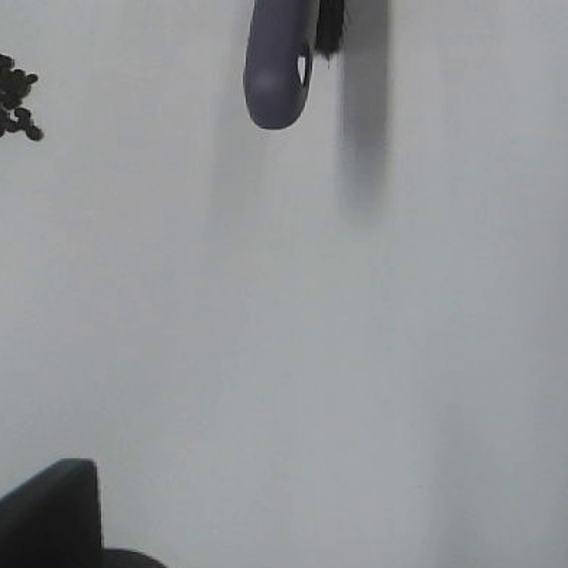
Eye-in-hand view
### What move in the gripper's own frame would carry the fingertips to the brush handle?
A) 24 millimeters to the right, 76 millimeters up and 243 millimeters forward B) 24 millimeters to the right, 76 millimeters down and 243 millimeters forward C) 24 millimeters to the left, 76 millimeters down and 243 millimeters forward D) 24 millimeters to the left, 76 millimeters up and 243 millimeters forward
D

